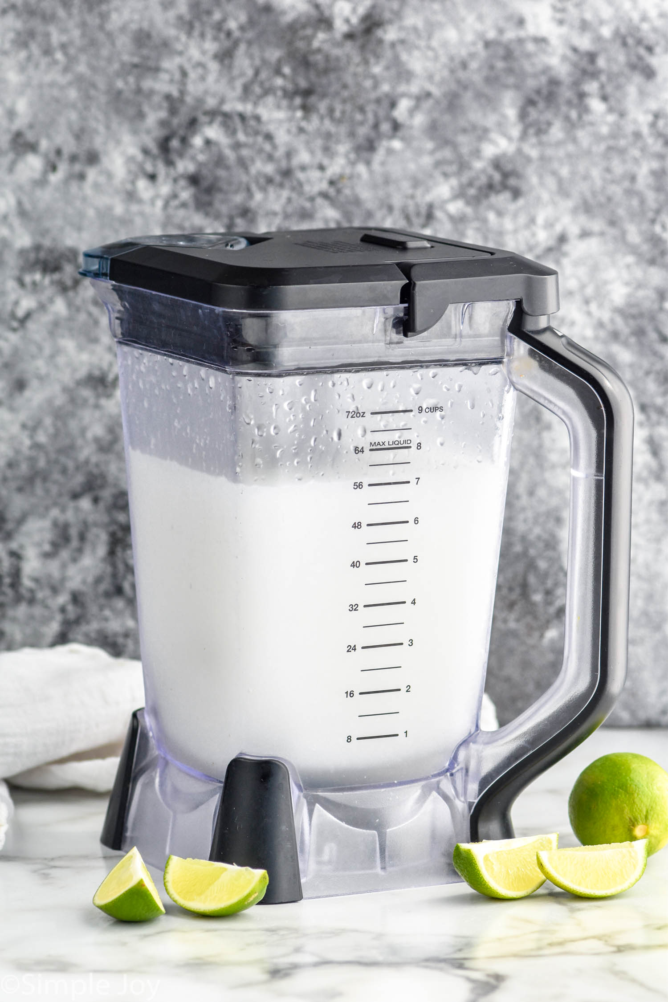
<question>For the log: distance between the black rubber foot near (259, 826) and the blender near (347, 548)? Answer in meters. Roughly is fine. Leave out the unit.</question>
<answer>0.12</answer>
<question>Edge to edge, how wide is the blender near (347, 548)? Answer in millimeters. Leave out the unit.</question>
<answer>206</answer>
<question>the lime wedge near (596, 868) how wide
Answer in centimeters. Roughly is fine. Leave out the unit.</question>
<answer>2</answer>
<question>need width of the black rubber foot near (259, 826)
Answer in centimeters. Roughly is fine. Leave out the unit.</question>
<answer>3</answer>
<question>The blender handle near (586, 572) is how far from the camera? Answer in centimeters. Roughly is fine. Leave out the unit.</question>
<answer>81</answer>
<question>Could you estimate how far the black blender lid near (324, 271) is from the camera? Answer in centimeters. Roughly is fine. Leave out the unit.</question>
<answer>76</answer>
